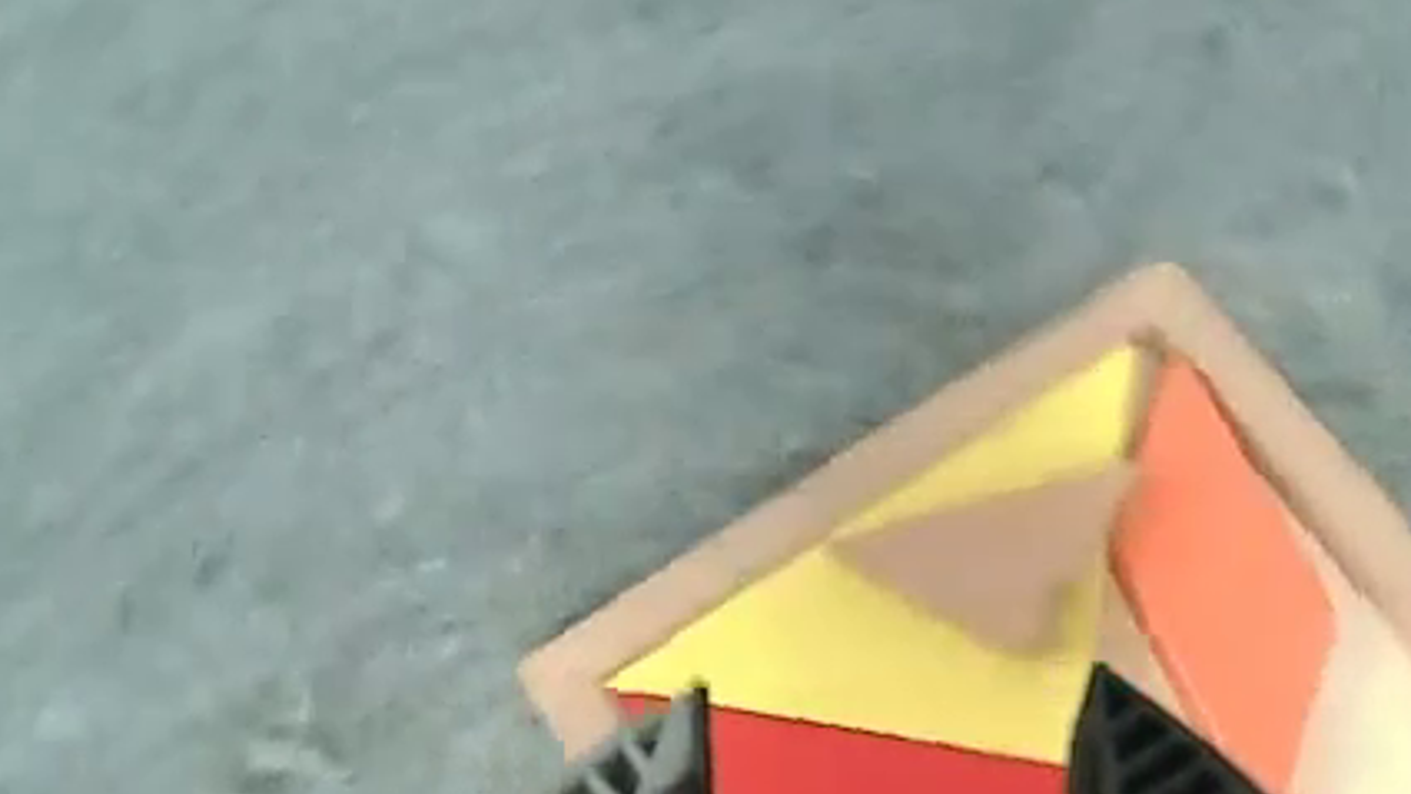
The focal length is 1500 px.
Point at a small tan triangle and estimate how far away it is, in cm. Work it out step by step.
Pixel: (991, 563)
Endpoints: (980, 500), (1017, 648)
Apparent size = √((1017 − 980)² + (648 − 500)²) = 153 px
True size ≈ 2.4 cm
Distance from the camera = focal length × true size / apparent size = 1500 × 2.4 / 153 = 23.5 cm
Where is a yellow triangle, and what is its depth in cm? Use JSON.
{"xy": [821, 646], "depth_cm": 22.2}
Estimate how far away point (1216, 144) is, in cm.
25.7
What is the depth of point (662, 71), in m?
0.269
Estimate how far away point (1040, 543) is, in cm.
22.6
